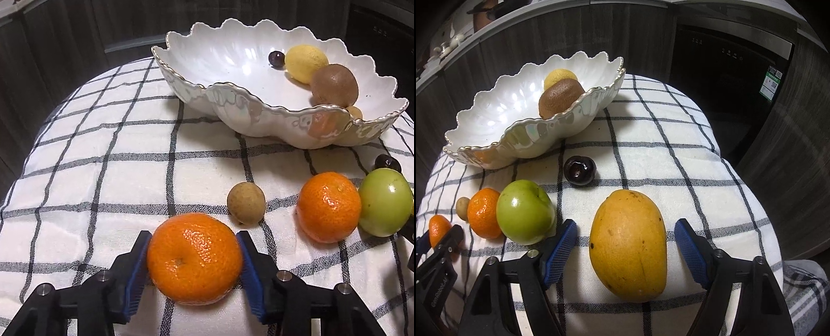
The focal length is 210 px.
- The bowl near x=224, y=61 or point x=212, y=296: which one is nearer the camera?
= point x=212, y=296
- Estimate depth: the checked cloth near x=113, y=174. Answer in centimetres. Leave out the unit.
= 16.7
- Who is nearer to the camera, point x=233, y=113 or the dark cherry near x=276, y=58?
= point x=233, y=113
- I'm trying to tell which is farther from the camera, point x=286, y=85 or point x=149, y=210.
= point x=286, y=85
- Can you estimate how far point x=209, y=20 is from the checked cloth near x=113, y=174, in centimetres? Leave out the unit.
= 75.1
